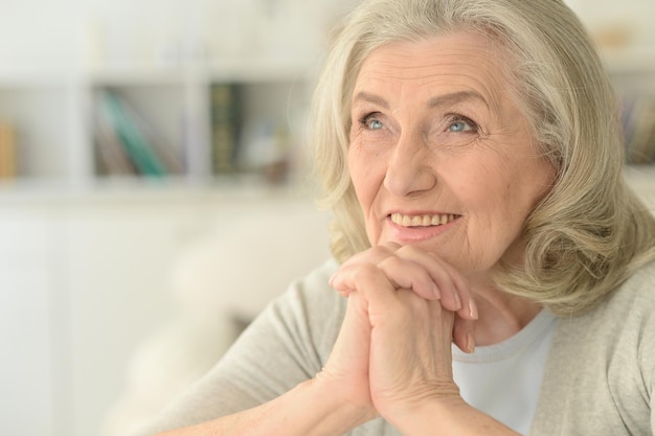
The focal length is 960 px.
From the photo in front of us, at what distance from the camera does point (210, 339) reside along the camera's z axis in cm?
234

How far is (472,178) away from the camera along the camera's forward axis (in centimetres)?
126

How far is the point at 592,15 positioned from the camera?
393cm

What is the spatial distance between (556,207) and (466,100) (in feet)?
0.63

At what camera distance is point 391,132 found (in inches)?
51.9

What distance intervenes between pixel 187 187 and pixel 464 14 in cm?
282

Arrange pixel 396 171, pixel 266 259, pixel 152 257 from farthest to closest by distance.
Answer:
pixel 152 257 → pixel 266 259 → pixel 396 171

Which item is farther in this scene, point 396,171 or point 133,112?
point 133,112

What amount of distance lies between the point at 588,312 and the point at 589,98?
0.98ft

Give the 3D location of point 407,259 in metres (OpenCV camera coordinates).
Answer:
(0.10, 0.05, 1.19)

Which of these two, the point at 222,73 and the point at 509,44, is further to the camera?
the point at 222,73

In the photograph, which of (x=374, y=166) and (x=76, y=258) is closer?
(x=374, y=166)

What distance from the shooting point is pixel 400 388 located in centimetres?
116

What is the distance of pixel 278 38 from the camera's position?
411 cm

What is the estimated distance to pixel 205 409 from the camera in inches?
53.9

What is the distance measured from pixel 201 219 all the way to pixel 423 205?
2.72 m

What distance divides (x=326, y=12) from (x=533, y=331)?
293cm

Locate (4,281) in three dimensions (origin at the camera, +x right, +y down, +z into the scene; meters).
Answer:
(-1.30, 0.26, 3.87)

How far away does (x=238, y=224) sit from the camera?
3.81 m

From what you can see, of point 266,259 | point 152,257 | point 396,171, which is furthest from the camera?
point 152,257

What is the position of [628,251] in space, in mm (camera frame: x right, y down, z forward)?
(421, 47, 1345)

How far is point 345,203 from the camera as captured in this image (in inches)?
58.2

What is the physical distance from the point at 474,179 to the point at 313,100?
36 centimetres
